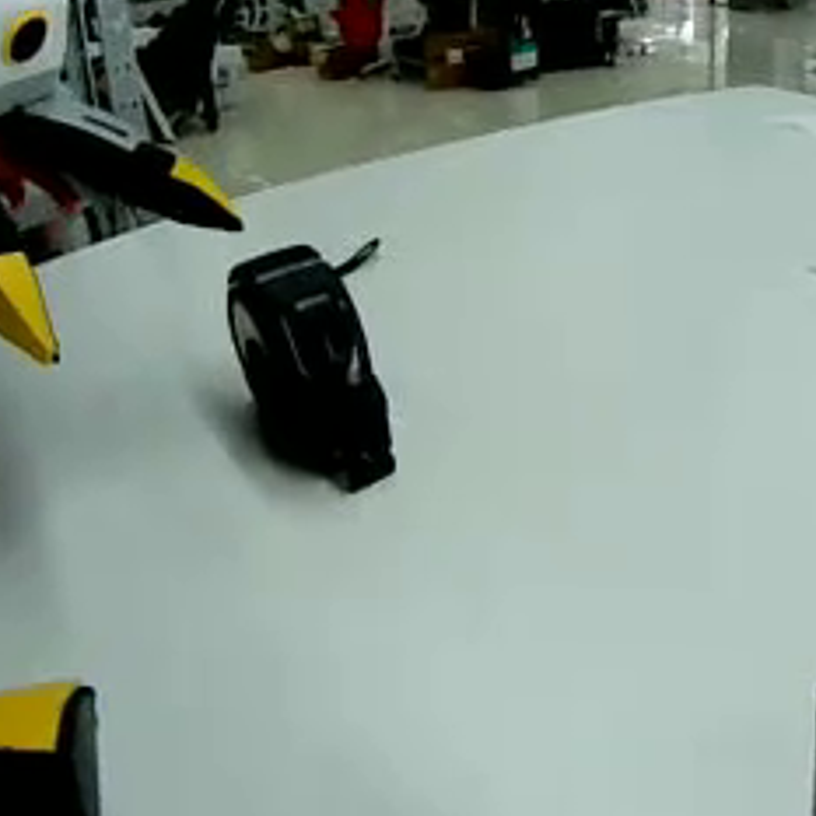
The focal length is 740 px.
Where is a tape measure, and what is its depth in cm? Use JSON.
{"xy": [306, 358], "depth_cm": 30.3}
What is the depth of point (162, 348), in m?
0.428
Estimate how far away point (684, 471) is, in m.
0.310
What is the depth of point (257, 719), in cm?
21.4
